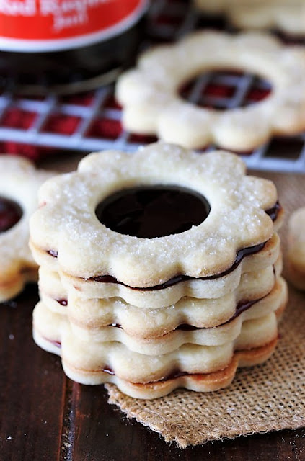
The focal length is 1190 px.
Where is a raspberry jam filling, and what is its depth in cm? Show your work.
Location: (153, 211)
Edge pixels: (95, 212), (209, 208)
Apparent size = sqrt((209 - 95)^2 + (212 - 208)^2) = 114 px
Actual size: about 2.9 cm
Depth = focal length * actual size / apparent size = 1190 * 2.9 / 114 = 30.3 cm
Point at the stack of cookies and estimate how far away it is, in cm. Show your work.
Location: (158, 270)
Edge pixels: (41, 276), (279, 263)
Apparent size = sqrt((279 - 41)^2 + (276 - 263)^2) = 238 px
Actual size: about 6.0 cm
Depth = focal length * actual size / apparent size = 1190 * 6.0 / 238 = 30.0 cm
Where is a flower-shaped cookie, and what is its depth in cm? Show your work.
Location: (143, 242)
Edge pixels: (30, 227), (275, 203)
Apparent size = sqrt((275 - 30)^2 + (227 - 203)^2) = 246 px
Actual size: about 6.2 cm
Depth = focal length * actual size / apparent size = 1190 * 6.2 / 246 = 30.0 cm
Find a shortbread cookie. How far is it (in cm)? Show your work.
Location: (163, 341)
Edge pixels: (40, 334), (284, 306)
Apparent size = sqrt((284 - 40)^2 + (334 - 306)^2) = 246 px
Actual size: about 6.2 cm
Depth = focal length * actual size / apparent size = 1190 * 6.2 / 246 = 30.0 cm
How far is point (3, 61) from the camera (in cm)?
39.8
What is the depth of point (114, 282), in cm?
29.1
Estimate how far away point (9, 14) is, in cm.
38.0
